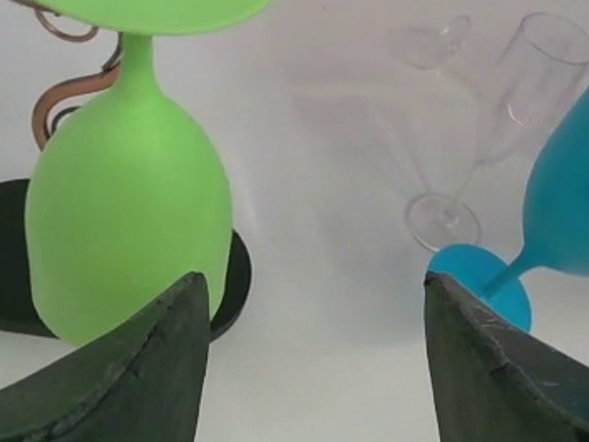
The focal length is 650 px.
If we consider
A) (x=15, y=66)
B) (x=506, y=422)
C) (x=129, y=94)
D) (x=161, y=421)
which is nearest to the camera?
(x=506, y=422)

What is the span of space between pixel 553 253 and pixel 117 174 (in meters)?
0.21

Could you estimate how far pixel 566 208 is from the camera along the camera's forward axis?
0.29 metres

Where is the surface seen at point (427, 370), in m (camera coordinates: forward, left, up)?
(0.491, -0.101, -0.113)

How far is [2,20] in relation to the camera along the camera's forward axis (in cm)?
63.3

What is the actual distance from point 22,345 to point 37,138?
151mm

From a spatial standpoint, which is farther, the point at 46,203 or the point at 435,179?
the point at 435,179

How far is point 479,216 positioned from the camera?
1.962 feet

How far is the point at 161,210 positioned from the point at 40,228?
0.138 feet

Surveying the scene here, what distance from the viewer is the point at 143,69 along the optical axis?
0.658ft

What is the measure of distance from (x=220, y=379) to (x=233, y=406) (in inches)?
0.84

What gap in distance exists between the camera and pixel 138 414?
0.09m

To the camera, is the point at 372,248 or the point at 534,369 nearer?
the point at 534,369

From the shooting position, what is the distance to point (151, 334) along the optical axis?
10.6cm

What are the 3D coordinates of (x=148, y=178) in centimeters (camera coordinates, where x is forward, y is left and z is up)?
(21.8, 4.8, 1.4)

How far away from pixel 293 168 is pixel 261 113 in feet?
0.24

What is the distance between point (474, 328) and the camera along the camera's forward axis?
0.343ft

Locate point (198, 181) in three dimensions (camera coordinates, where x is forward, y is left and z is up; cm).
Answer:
(23.4, 3.4, 1.4)

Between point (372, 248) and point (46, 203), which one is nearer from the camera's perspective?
point (46, 203)

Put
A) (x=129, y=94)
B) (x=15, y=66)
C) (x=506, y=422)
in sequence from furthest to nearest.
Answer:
1. (x=15, y=66)
2. (x=129, y=94)
3. (x=506, y=422)

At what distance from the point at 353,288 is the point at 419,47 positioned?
0.35m

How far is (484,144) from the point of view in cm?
49.0

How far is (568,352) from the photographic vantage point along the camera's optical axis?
52.6 cm
